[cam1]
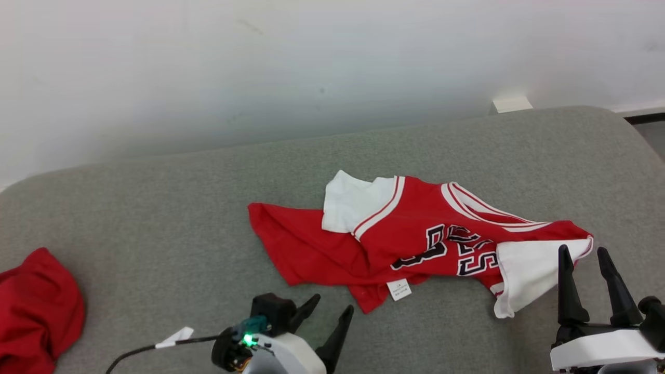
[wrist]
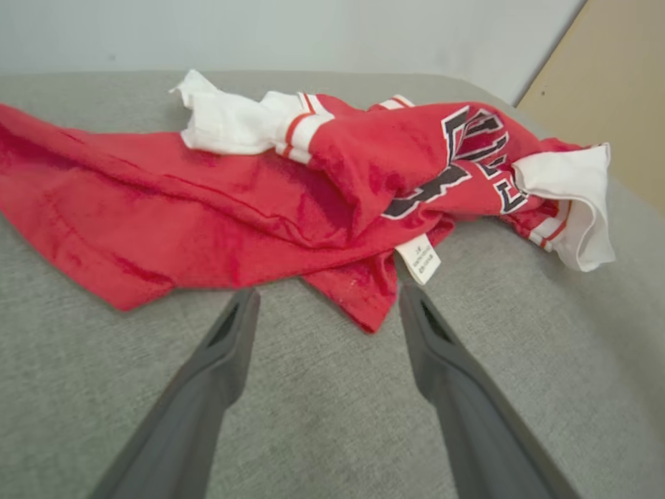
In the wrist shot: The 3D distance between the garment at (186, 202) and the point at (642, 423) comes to 10.3 inches.
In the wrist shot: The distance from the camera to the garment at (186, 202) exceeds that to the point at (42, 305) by 1.2 inches.
